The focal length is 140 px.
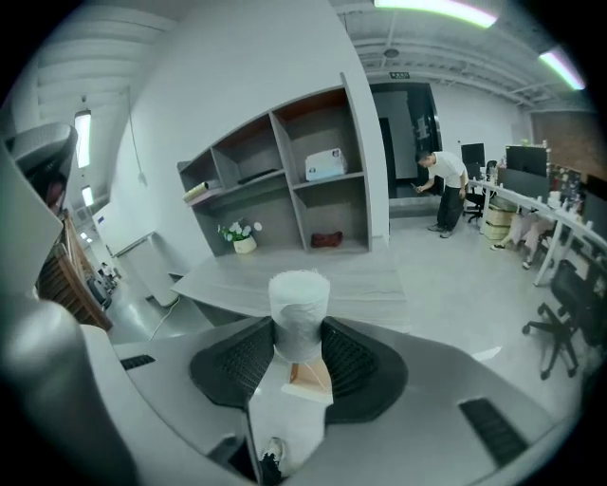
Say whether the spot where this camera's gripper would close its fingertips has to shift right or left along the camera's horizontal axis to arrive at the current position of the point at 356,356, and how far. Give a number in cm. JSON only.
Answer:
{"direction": "right", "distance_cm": 3.7}

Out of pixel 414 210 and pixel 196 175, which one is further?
pixel 414 210

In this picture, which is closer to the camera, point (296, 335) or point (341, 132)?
point (296, 335)

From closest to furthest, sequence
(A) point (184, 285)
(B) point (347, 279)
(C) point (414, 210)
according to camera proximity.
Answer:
(B) point (347, 279) → (A) point (184, 285) → (C) point (414, 210)

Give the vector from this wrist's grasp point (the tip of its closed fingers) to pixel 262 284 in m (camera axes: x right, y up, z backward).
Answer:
(-0.133, -0.081, -0.372)

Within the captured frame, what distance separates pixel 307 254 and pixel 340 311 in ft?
1.016

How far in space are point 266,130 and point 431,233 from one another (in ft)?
7.892

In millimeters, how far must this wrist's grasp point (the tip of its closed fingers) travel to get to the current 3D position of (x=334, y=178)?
427

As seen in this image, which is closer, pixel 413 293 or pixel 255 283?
pixel 255 283

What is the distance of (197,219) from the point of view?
0.713 metres

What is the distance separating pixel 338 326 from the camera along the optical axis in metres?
0.089

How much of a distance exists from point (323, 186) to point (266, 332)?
1.899 ft

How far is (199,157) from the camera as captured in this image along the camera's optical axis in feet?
1.726

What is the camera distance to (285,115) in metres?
0.409

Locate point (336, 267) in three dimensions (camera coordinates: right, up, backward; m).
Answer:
(0.114, -0.073, -0.473)

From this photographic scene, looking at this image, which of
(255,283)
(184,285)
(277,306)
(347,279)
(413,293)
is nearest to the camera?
(277,306)

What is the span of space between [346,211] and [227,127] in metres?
0.689

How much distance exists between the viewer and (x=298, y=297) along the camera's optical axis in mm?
95

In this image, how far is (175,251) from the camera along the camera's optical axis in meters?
1.204

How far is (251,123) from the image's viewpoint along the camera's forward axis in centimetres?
41.1

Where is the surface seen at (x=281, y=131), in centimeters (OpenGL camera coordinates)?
(-7.5, 40.2, -42.2)

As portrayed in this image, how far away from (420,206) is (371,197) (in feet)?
10.246

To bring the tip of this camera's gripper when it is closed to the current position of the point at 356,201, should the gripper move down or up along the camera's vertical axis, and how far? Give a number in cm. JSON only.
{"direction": "up", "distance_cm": 23.5}

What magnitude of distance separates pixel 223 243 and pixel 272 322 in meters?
0.909

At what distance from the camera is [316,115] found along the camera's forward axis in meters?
0.428

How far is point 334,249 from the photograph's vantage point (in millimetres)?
586

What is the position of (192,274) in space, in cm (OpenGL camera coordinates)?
(-61.1, -16.1, -66.8)
